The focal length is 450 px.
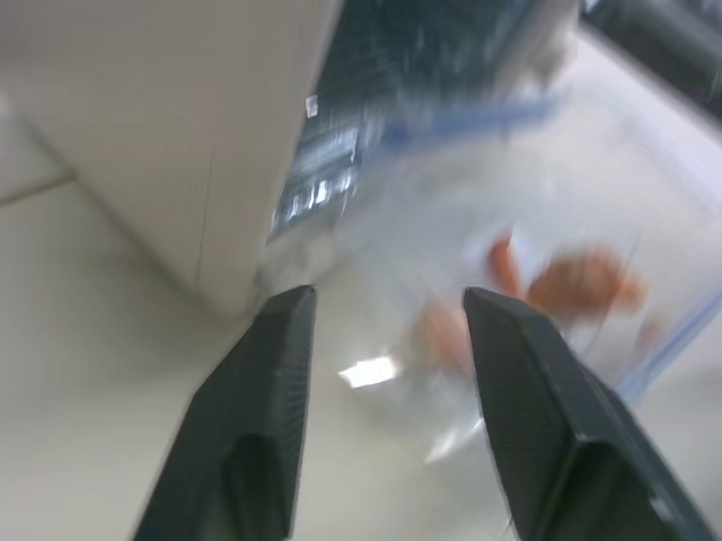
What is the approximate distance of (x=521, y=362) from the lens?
0.07m

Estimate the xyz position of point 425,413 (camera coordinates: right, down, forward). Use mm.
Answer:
(30, 64, 203)

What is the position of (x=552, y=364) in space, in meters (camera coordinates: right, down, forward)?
(0.029, 0.014, 0.066)

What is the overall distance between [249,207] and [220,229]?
0.02 metres

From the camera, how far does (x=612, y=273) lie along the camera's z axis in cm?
27.0

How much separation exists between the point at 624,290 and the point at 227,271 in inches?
9.70

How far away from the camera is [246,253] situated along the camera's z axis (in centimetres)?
15.6

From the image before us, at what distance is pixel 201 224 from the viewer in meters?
0.16

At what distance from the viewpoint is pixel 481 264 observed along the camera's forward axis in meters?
0.26

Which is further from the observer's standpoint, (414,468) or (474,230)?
(474,230)

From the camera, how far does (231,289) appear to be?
17.9 centimetres

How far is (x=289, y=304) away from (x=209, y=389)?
24 millimetres

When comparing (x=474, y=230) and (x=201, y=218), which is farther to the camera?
(x=474, y=230)

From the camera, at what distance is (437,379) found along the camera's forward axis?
21.4 centimetres

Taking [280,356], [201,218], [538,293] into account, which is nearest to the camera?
[280,356]

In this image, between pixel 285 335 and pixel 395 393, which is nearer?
pixel 285 335

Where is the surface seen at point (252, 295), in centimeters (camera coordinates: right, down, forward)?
(-4.6, 1.0, 18.9)

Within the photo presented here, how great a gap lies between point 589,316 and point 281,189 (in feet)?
0.70

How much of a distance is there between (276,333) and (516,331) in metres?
0.04

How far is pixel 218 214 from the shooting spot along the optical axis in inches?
5.90

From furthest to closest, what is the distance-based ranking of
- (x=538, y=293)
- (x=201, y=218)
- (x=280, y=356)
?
(x=538, y=293), (x=201, y=218), (x=280, y=356)

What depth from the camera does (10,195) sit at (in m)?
0.21
